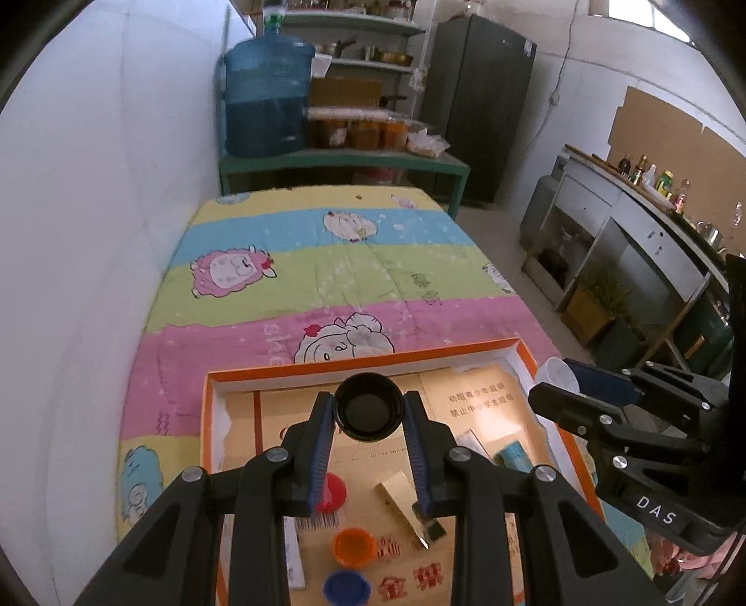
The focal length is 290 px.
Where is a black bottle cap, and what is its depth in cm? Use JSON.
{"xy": [368, 413], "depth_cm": 11.7}
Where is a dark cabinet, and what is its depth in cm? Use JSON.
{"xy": [480, 107], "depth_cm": 137.5}
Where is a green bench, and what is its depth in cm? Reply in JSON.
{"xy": [344, 162], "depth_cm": 75.1}
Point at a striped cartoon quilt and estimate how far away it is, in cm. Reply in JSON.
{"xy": [336, 261], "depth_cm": 37.2}
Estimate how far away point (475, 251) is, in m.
0.45
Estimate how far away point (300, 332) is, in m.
0.28
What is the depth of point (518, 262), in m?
1.49
